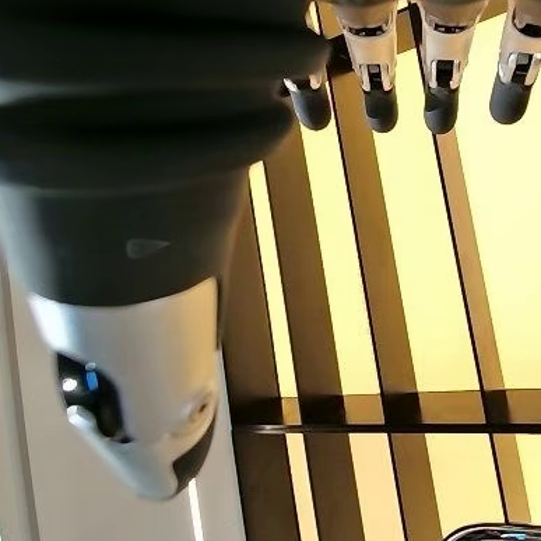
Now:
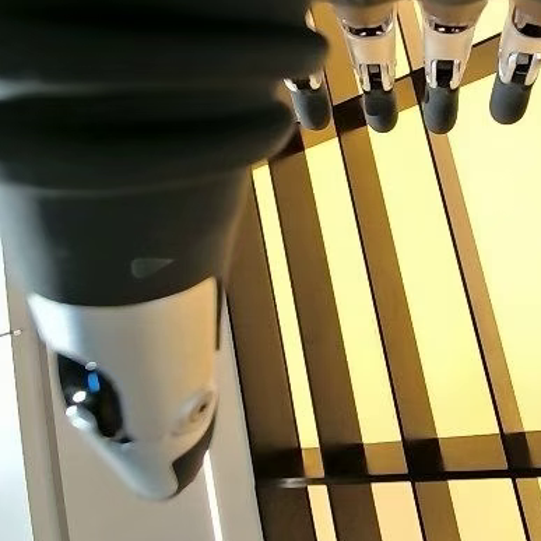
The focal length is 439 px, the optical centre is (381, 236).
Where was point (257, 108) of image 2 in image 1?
on the gripper
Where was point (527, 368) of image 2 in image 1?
[514, 327]
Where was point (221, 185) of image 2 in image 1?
on the gripper
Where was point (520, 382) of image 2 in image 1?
[505, 341]
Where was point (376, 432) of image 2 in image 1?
[355, 385]
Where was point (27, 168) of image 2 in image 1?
on the gripper
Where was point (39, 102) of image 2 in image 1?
on the gripper
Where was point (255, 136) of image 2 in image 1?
on the gripper
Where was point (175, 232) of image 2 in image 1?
on the gripper
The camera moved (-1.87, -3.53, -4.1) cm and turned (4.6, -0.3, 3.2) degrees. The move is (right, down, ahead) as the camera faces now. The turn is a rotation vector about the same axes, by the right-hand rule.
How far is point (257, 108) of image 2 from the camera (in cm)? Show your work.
Same point in image 1: it moves with the camera, so can't triangulate
Depth ~ 6.1 cm
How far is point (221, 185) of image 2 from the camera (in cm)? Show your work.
Same point in image 1: it moves with the camera, so can't triangulate
Depth ~ 6.2 cm
